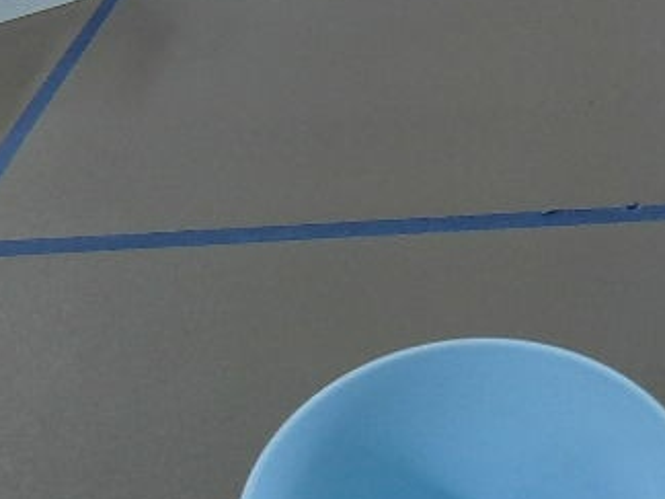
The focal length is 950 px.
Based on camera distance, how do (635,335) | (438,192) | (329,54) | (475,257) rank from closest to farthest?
(635,335) < (475,257) < (438,192) < (329,54)

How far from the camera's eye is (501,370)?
7.09 inches

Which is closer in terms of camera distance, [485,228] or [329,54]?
[485,228]

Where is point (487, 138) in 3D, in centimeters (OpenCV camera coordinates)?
(6.5, -4.6, 39.7)

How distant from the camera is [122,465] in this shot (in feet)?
0.944

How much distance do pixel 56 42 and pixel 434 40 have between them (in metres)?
0.205

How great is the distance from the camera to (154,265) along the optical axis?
0.363 m

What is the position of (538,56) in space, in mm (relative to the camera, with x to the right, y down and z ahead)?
(97, -91, 446)

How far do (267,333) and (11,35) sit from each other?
0.310m

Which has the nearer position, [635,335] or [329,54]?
[635,335]

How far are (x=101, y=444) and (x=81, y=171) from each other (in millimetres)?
163

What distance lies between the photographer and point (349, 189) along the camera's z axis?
0.384 m

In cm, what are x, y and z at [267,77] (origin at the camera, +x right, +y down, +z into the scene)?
(-3.0, -8.3, 47.1)

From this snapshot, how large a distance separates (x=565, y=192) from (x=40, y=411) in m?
0.201

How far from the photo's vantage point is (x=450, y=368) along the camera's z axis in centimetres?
18.2

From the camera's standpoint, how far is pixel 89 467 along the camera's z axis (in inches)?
11.39

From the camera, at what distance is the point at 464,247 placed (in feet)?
1.122

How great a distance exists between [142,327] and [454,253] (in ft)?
0.365

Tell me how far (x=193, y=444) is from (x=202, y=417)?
0.036 ft

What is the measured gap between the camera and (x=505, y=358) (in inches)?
7.02

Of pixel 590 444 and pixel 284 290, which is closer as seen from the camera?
pixel 590 444

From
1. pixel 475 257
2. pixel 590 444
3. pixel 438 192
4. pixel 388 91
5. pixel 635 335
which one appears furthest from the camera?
pixel 388 91

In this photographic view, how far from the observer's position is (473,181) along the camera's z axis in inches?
14.72
